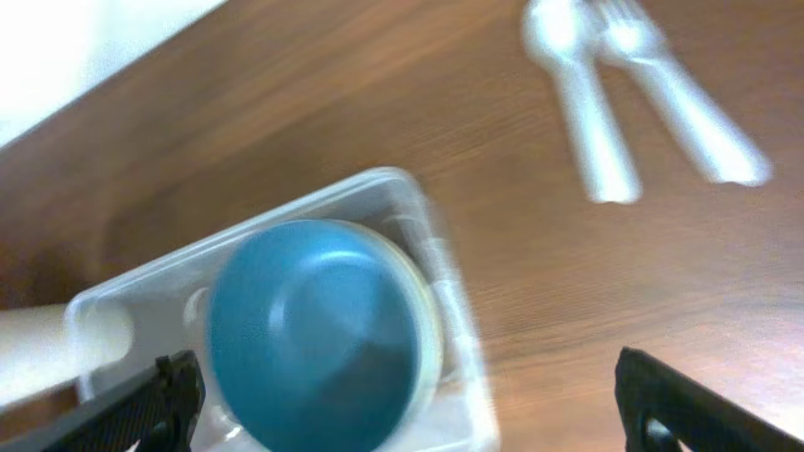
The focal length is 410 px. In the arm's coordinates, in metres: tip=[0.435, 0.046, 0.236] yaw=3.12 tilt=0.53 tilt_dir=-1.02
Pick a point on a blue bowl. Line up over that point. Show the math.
Blue bowl: pixel (322, 334)
Spot straight below the gripper: (491, 270)
Error right in the picture: about -0.140 m
Error up in the picture: about -0.058 m
Picture right, in the arm's axes = (cos(yaw), sin(yaw)) = (cos(3.12), sin(3.12)) = (-1.000, 0.022)
Picture up, in the arm's axes = (-sin(yaw), cos(yaw)) = (-0.022, -1.000)
Move = error right * picture right + error up * picture up = -0.140 * (-1.000, 0.022) + (-0.058) * (-0.022, -1.000) = (0.141, 0.055) m
New position = tip + move = (0.435, 0.046) + (0.141, 0.055) = (0.576, 0.101) m
Distance to move = sqrt(0.141^2 + 0.055^2) = 0.151 m
Lined up before moving (within 0.02 m)? 0.151 >= 0.02, so no
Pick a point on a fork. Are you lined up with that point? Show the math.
Fork: pixel (730, 161)
Spot straight below the gripper: (491, 270)
Error right in the picture: about 0.158 m
Error up in the picture: about 0.080 m
Picture right, in the arm's axes = (cos(yaw), sin(yaw)) = (cos(3.12), sin(3.12)) = (-1.000, 0.022)
Picture up, in the arm's axes = (-sin(yaw), cos(yaw)) = (-0.022, -1.000)
Move = error right * picture right + error up * picture up = 0.158 * (-1.000, 0.022) + 0.080 * (-0.022, -1.000) = (-0.160, -0.077) m
New position = tip + move = (0.435, 0.046) + (-0.160, -0.077) = (0.275, -0.031) m
Distance to move = sqrt((-0.160)^2 + (-0.077)^2) = 0.178 m
Lined up (within 0.02 m)? 0.178 >= 0.02, so no
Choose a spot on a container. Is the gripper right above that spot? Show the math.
Container: pixel (160, 303)
Spot straight below the gripper: (491, 270)
Error right in the picture: about -0.333 m
Error up in the picture: about -0.046 m
Picture right, in the arm's axes = (cos(yaw), sin(yaw)) = (cos(3.12), sin(3.12)) = (-1.000, 0.022)
Picture up, in the arm's axes = (-sin(yaw), cos(yaw)) = (-0.022, -1.000)
Move = error right * picture right + error up * picture up = -0.333 * (-1.000, 0.022) + (-0.046) * (-0.022, -1.000) = (0.334, 0.039) m
New position = tip + move = (0.435, 0.046) + (0.334, 0.039) = (0.769, 0.085) m
Distance to move = sqrt(0.334^2 + 0.039^2) = 0.336 m
Lined up (within 0.02 m)? 0.336 >= 0.02, so no
